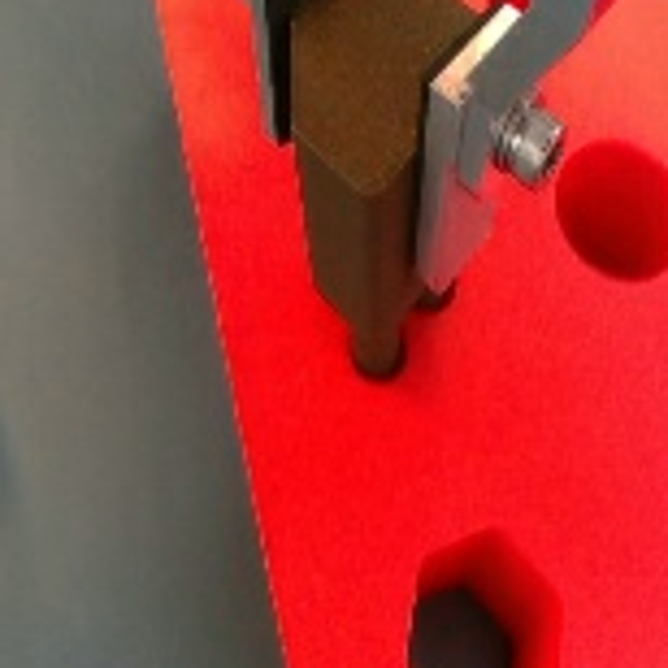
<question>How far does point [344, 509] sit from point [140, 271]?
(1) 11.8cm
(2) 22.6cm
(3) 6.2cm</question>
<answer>(1)</answer>
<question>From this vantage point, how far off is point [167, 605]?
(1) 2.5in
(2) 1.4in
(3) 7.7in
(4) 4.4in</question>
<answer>(3)</answer>
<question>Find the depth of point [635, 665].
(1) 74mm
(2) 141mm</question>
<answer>(2)</answer>
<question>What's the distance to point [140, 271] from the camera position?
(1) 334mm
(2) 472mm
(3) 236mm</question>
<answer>(3)</answer>
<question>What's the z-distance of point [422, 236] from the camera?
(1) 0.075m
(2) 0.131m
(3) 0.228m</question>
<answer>(2)</answer>
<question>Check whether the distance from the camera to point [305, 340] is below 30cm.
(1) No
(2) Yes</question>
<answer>(2)</answer>
